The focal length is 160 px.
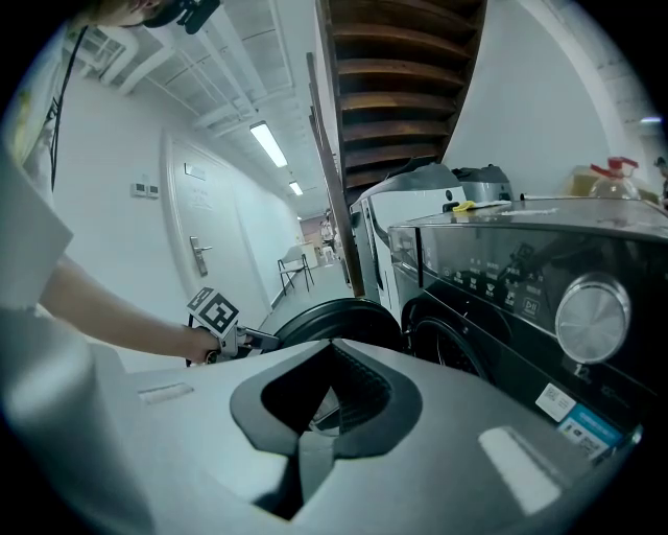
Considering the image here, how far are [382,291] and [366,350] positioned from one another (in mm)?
866

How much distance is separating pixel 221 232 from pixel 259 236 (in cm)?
86.6

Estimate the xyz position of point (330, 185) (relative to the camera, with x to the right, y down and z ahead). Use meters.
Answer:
(-0.027, -0.869, 1.594)

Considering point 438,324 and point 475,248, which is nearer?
point 475,248

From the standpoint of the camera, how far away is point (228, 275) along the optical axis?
4.807 ft

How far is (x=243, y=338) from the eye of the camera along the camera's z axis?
0.27 meters

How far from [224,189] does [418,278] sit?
2131 millimetres

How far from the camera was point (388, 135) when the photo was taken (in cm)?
106.4

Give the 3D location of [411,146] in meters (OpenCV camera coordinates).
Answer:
(0.787, -1.191, 1.261)

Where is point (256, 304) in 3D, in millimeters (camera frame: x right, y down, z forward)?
(-980, 492, 1880)

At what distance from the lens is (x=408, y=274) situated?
36.0 centimetres

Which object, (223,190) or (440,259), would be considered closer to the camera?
(440,259)

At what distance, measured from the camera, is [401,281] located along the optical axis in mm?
431

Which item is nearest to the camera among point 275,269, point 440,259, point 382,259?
point 440,259

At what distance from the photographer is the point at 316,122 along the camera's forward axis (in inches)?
52.34

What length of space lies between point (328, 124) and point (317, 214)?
101.09 inches

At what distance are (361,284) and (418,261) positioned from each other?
156.1 centimetres

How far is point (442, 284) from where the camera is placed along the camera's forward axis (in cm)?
23.1

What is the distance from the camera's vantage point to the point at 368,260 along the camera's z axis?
38.88 inches

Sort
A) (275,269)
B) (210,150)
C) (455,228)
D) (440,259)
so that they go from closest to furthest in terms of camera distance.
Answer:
(455,228), (440,259), (210,150), (275,269)

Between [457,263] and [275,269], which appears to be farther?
[275,269]

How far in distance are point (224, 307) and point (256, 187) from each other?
111.99 inches

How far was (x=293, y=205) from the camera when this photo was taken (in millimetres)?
3783
